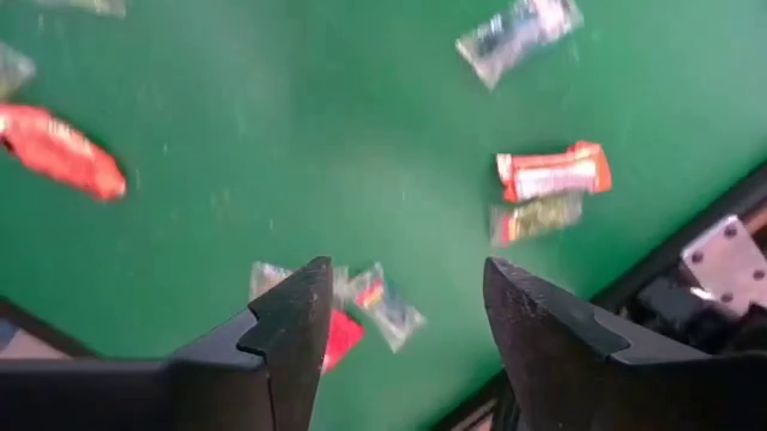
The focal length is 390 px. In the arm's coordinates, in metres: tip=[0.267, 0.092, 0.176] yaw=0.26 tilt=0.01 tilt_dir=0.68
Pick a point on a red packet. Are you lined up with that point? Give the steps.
Red packet: pixel (49, 145)
Going straight down, the gripper lands at: (393, 151)
Offset right in the image ~ -0.221 m
Offset up in the image ~ 0.009 m
Image right, in the arm's axes = (cos(yaw), sin(yaw)) = (cos(0.26), sin(0.26)) = (0.966, 0.257)
Image up, in the arm's axes = (-sin(yaw), cos(yaw)) = (-0.257, 0.966)
Move = offset right * image right + offset up * image up = -0.221 * (0.966, 0.257) + 0.009 * (-0.257, 0.966) = (-0.216, -0.048) m
New position = tip + move = (0.267, 0.092) + (-0.216, -0.048) = (0.051, 0.044) m
Length of the move = sqrt((-0.216)**2 + (-0.048)**2) = 0.221 m
Lined up (within 0.02 m)? 0.221 >= 0.02, so no
